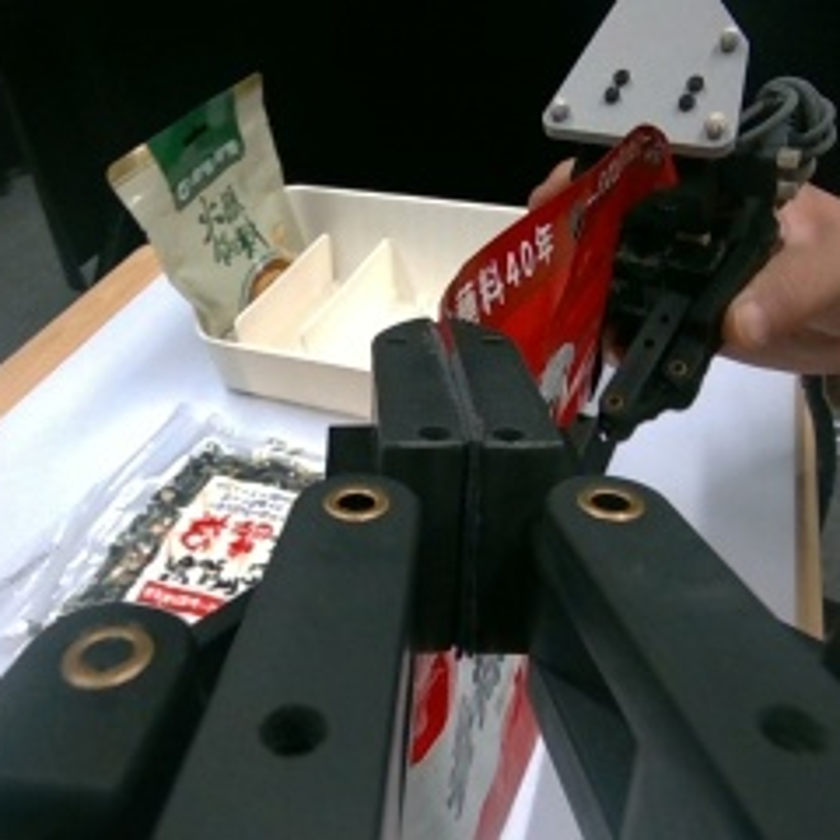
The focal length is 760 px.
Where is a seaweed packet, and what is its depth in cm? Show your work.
Position in the image: (201, 180)
Opposite edges: (179, 122), (276, 276)
Size in the image = √((276 - 179)² + (276 - 122)²) = 182 px
Real size ≈ 12.3 cm
Depth = focal length · real size / size in the image = 760 · 12.3 / 182 = 51.4 cm
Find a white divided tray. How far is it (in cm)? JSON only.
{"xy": [365, 281], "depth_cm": 53.8}
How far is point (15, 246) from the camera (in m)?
2.19
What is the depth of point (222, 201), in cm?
49.6
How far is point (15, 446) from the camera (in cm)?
50.6
